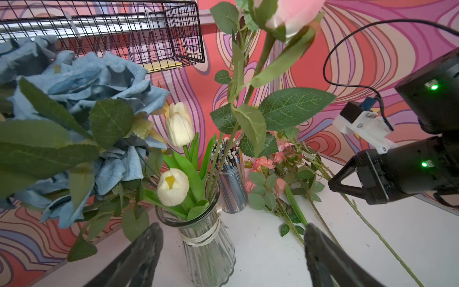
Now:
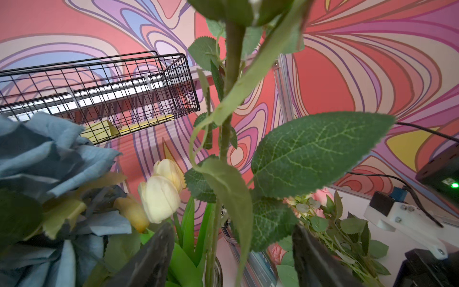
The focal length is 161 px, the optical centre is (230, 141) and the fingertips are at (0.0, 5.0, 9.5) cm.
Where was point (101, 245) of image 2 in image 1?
[146, 155]
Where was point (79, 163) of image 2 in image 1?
[148, 95]
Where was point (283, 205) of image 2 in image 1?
[272, 136]
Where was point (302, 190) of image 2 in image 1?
[285, 127]
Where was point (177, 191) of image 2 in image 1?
[192, 127]
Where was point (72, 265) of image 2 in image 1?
[139, 161]
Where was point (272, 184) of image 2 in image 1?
[270, 123]
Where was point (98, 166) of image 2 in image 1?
[162, 100]
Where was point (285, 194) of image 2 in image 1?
[276, 129]
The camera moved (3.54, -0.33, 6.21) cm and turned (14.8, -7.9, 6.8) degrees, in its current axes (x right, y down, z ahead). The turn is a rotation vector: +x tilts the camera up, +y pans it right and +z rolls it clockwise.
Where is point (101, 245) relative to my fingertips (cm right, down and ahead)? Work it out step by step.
Same point in image 1: (146, 155)
Lens distortion: small
Without the rotation = (146, 155) rotated by (-14.8, 7.9, -6.8) degrees = (173, 205)
Disparity in x = 173 - 101 = 72 px
Pixels from centre = 173 - 230 = -57 px
Depth = (focal length * move right - pixels from centre * move ahead) / disparity = (161 * 3.54 - (-57) * 6.21) / 72 = (569.94 - (-353.97)) / 72 = 923.91 / 72 = 12.8 cm
Right of the camera ~ -10.3 cm
Down from the camera ~ 7.8 cm
From the fingertips = (right, down, depth) - fingertips = (-10.3, 7.8, 12.8) - (0.0, 5.0, 9.5) = (-10.3, 2.8, 3.3) cm
Between the fingers? no
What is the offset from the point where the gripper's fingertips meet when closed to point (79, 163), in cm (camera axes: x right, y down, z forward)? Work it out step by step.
Same point in image 1: (148, 95)
Lens distortion: small
Without the rotation = (148, 95) rotated by (-14.8, 7.9, -6.8) degrees = (174, 147)
Disparity in x = 174 - 79 = 95 px
Pixels from centre = 174 - 230 = -56 px
Depth = (focal length * move right - pixels from centre * move ahead) / disparity = (161 * 3.54 - (-56) * 6.21) / 95 = (569.94 - (-347.76)) / 95 = 917.7 / 95 = 9.7 cm
Right of the camera = (x - centre x) * depth / focal length = (79 - 230) * 9.7 / 161 = -9.1 cm
Down from the camera = (y - centre y) * depth / focal length = (163 - 141) * 9.7 / 161 = 1.3 cm
From the fingertips = (right, down, depth) - fingertips = (-9.1, 1.3, 9.7) - (0.0, 5.0, 9.5) = (-9.1, -3.7, 0.2) cm
Between the fingers? no
